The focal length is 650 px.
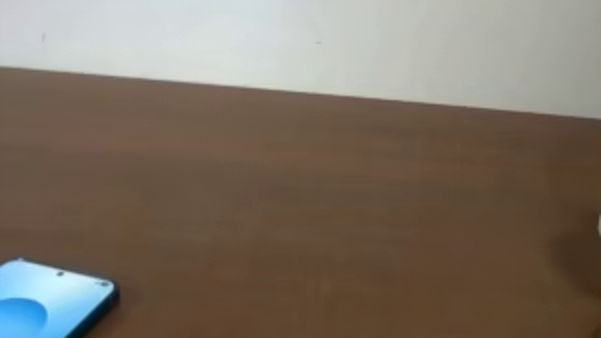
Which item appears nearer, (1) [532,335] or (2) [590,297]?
(1) [532,335]

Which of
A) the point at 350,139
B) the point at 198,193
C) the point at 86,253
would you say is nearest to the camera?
the point at 86,253

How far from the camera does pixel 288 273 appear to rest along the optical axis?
39.4 centimetres

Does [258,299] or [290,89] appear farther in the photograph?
[290,89]

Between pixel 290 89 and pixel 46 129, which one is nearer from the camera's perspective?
pixel 46 129

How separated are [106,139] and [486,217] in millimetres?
309

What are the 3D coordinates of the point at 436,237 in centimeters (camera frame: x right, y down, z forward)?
(9.1, 4.5, 42.3)

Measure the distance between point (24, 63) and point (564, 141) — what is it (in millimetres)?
521

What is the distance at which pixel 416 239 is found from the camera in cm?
42.4

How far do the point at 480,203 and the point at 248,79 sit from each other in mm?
277

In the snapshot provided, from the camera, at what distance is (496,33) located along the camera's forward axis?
57.1cm

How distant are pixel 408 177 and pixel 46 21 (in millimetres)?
383

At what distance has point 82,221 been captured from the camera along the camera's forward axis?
1.463ft

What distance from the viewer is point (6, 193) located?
47.7 cm

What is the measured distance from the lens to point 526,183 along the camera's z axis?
48.7 cm

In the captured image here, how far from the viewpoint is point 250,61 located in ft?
2.070

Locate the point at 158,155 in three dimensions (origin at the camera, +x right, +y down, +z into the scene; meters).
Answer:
(-0.107, -0.011, 0.526)

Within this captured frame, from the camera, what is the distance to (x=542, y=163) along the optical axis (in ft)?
1.683

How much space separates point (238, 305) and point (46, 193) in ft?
0.606

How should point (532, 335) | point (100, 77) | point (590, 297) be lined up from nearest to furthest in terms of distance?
point (532, 335), point (590, 297), point (100, 77)

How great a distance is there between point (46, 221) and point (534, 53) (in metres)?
0.420

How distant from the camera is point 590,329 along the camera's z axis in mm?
345

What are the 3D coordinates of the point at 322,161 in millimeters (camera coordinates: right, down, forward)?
(19, -6, 516)
